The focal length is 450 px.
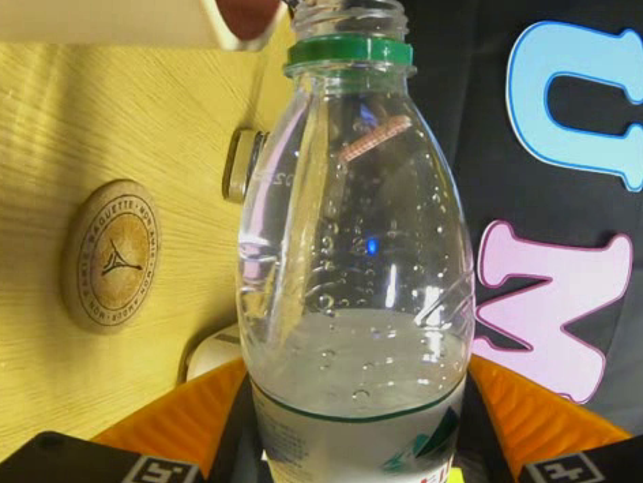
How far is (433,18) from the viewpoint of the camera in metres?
0.65

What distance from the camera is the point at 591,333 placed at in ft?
2.14

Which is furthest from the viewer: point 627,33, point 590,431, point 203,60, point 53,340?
point 627,33

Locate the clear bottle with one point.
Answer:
[354, 262]

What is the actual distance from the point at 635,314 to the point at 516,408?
0.75 m

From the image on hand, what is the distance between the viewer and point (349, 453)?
0.10 metres

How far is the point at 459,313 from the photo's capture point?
3.96 inches

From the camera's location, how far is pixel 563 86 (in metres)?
0.64

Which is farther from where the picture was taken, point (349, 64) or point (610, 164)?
point (610, 164)

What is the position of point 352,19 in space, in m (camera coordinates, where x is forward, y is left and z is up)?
(0.087, -0.006, 0.056)

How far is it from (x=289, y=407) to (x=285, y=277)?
37 millimetres

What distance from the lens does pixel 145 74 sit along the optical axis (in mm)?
236

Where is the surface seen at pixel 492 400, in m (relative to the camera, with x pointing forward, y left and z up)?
(0.106, -0.043, -0.050)

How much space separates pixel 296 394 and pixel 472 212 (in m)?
0.61

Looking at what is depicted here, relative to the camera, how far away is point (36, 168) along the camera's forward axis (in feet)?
0.55

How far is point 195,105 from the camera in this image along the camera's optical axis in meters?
0.31

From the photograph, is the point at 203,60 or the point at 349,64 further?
the point at 203,60

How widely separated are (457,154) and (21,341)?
0.64m
